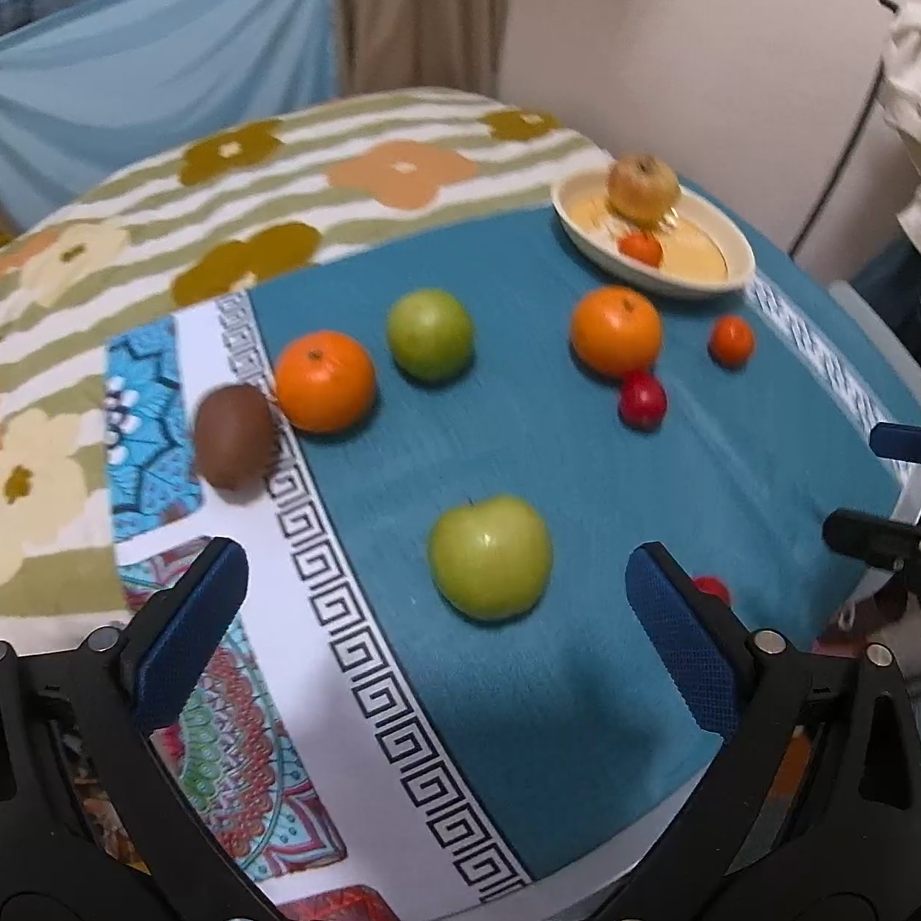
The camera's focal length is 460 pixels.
If the photo were mistakenly rotated 180 degrees and then flipped top-to-bottom, which side of centre would the dish at (703, 238) be on, right or left?
=> Left
Which edge should a side-to-side scan start from, right or left, if the red fruit at (641, 396) is meant to come after the small orange at (324, 375)?
=> Left
If you could just squeeze the small orange at (324, 375) through an opening, would the red fruit at (641, 396) make it through that same opening?
=> Yes
Suppose the length of the red fruit at (641, 396) minus the length of the small orange at (324, 375) came out below zero. Must something have gone wrong?
=> No
To check whether a tray fits between them, you run a ruler from the red fruit at (641, 396) toward the small orange at (324, 375). Which way in the picture does it point, right or left?
=> Left
